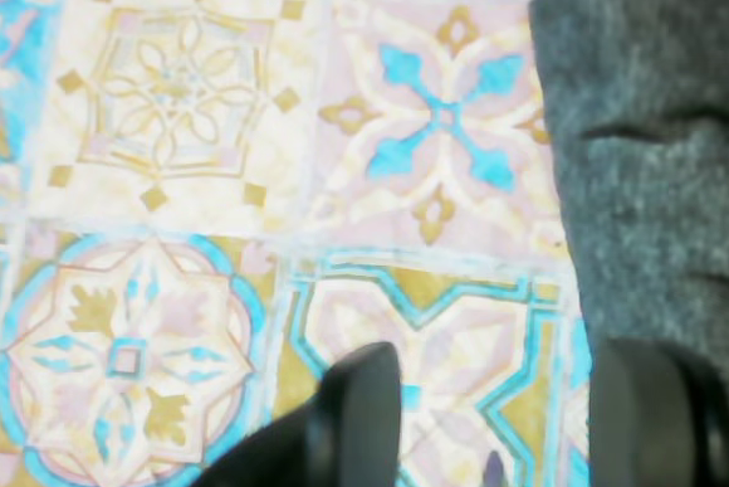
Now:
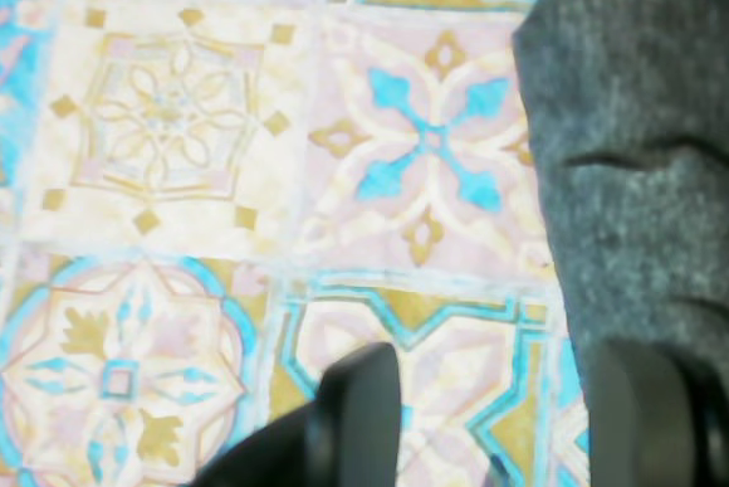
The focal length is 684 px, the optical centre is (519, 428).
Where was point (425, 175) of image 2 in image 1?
[437, 152]
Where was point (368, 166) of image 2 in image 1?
[379, 143]
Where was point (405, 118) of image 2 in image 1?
[417, 95]
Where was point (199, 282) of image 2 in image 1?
[207, 260]
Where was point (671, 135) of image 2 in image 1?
[692, 106]
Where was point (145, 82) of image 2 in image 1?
[153, 57]
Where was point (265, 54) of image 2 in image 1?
[275, 30]
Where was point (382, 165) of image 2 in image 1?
[393, 142]
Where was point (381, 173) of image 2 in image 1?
[392, 150]
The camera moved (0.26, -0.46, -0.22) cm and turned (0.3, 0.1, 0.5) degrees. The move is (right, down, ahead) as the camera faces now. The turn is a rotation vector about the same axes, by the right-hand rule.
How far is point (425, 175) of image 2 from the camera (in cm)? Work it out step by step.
In image 1: (437, 152)
Lens distortion: small
With the camera's turn undone = (437, 152) rotated by (-0.3, -0.1, -0.5) degrees = (434, 157)
Shift in y = 157 - 175 = -18 px
Pixels from centre = 157 - 428 = -271 px
Depth = (focal length × move down - pixels from centre × move ahead) / shift = (684 × (-0.46) - (-271) × (-0.22)) / (-18) = (-314.64 - 59.62) / (-18) = -374.26 / (-18) = 20.8 cm
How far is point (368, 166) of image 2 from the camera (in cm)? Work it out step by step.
In image 1: (379, 143)
Lens distortion: small
With the camera's turn undone = (379, 143) rotated by (-0.3, -0.1, -0.5) degrees = (376, 148)
Shift in y = 148 - 166 = -18 px
Pixels from centre = 148 - 428 = -280 px
Depth = (focal length × move down - pixels from centre × move ahead) / shift = (684 × (-0.46) - (-280) × (-0.22)) / (-18) = (-314.64 - 61.6) / (-18) = -376.24 / (-18) = 20.9 cm
